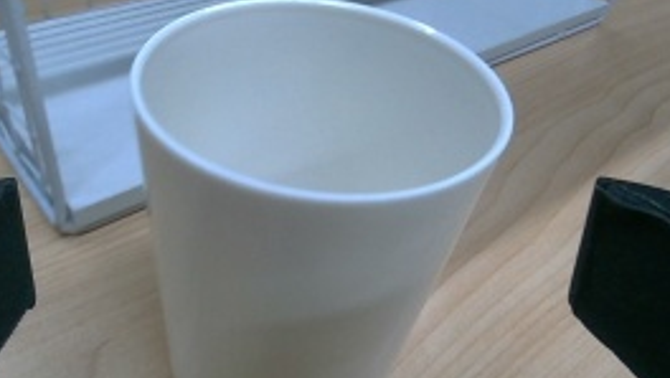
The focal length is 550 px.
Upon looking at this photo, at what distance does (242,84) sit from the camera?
0.139m

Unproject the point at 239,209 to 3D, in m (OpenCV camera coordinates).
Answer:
(-0.016, 0.003, 0.091)

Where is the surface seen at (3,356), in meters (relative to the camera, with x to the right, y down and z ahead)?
(-0.102, 0.052, 0.155)

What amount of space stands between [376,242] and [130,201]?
137 mm

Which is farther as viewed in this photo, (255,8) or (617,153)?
(617,153)

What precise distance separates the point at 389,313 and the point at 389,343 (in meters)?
0.016

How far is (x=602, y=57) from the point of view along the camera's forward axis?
0.395 m

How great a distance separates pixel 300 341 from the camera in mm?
112

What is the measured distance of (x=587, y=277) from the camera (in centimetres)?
8.6

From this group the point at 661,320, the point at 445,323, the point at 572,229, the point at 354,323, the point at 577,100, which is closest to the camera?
the point at 661,320

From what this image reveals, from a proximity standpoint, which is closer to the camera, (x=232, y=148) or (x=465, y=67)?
(x=465, y=67)

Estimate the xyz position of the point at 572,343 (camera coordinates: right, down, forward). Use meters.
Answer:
(0.081, 0.054, 0.201)

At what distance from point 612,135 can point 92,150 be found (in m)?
0.266

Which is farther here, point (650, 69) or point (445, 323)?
point (650, 69)

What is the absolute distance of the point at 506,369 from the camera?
0.616 ft

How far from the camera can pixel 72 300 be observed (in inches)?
6.86

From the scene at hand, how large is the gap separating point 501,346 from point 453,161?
9.5 centimetres

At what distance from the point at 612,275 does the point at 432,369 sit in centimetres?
11.0

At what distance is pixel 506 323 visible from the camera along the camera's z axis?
0.202 meters

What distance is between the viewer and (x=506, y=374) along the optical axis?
7.32 inches

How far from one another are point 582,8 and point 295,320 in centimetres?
37.4

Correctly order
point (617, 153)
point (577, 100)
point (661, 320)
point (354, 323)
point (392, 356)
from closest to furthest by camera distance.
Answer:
point (661, 320), point (354, 323), point (392, 356), point (617, 153), point (577, 100)

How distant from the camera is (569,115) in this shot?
0.325 metres
